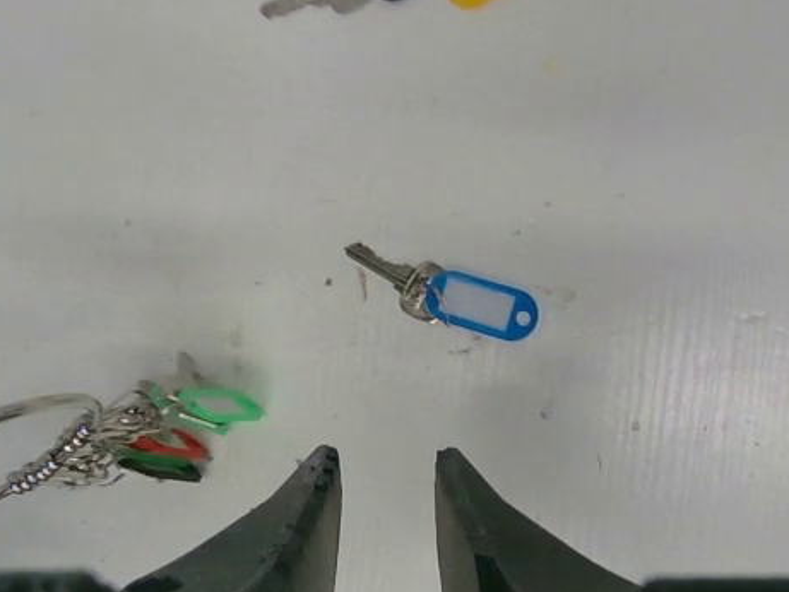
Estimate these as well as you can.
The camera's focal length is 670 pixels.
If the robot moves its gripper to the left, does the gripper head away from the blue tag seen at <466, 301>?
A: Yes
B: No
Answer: A
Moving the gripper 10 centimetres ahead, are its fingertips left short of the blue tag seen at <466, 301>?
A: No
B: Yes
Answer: B
